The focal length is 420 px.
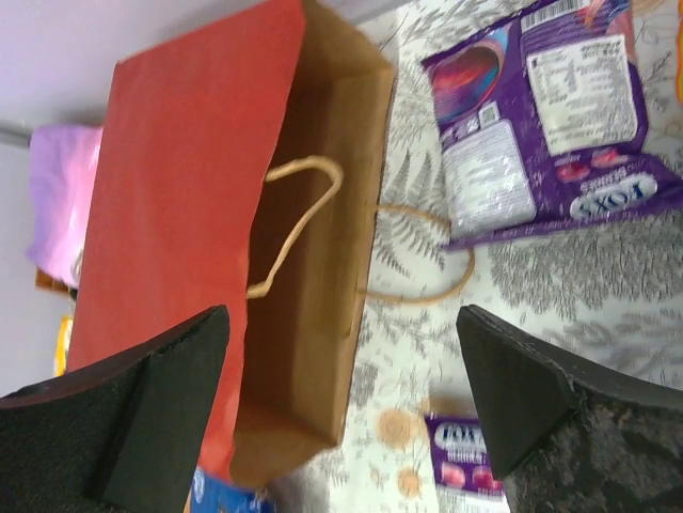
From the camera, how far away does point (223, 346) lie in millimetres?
143

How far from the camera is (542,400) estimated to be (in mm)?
86

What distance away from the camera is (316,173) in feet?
1.267

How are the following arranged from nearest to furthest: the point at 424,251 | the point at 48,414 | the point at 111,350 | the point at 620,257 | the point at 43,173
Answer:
1. the point at 48,414
2. the point at 620,257
3. the point at 424,251
4. the point at 111,350
5. the point at 43,173

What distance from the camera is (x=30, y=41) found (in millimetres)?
450

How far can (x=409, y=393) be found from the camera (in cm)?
31.3

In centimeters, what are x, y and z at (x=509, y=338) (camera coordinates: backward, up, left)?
(-10.7, -2.0, -4.2)

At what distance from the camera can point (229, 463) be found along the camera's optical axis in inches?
10.13

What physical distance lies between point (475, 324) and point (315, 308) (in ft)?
0.838

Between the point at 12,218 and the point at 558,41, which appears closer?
the point at 558,41

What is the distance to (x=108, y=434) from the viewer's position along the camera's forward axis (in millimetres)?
75

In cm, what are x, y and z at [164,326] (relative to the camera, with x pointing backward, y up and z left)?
(-29.2, -4.6, 12.7)

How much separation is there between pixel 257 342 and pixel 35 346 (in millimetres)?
572

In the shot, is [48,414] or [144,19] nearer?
[48,414]

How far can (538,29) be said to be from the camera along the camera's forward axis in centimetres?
24.5

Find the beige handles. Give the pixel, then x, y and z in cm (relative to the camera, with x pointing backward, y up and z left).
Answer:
[310, 214], at (-28.7, 3.2, 2.4)

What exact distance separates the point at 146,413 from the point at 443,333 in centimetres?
24.2

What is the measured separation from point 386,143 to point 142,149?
202 millimetres
